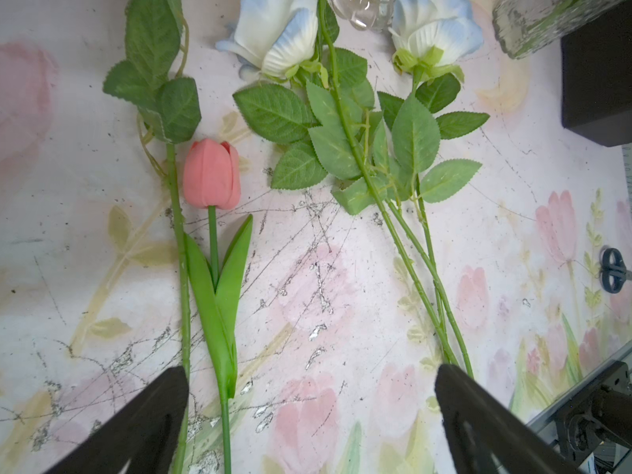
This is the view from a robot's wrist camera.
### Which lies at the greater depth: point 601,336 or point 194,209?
Point 601,336

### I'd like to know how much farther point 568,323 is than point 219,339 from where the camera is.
216 mm

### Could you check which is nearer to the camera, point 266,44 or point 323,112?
Point 266,44

